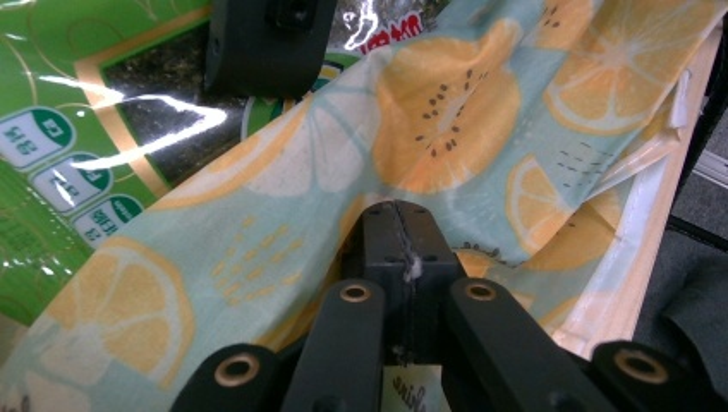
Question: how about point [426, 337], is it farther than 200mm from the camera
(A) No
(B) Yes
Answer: (A) No

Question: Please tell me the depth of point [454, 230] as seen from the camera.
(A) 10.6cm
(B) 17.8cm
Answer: (A) 10.6cm

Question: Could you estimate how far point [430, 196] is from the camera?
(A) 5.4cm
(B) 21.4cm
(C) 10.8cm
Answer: (C) 10.8cm

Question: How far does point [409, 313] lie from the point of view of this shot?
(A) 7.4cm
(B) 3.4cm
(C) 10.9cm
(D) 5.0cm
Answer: (A) 7.4cm

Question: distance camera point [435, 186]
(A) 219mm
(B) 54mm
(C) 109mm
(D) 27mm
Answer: (C) 109mm

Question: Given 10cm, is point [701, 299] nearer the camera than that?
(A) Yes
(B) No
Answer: (B) No

